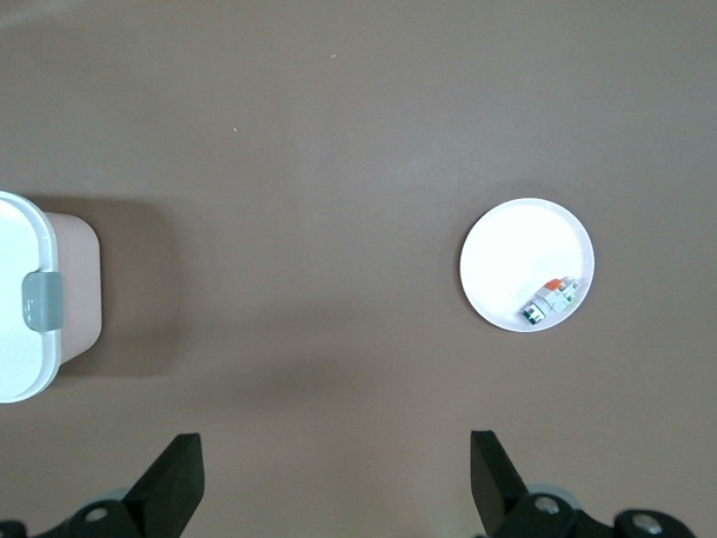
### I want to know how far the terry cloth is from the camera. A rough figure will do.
The camera can't see the terry cloth from here.

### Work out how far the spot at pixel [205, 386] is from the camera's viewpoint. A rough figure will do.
Around 26 inches.

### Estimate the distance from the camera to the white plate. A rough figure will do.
The camera is 25 inches from the white plate.

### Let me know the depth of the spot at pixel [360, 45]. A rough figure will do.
About 24 inches.

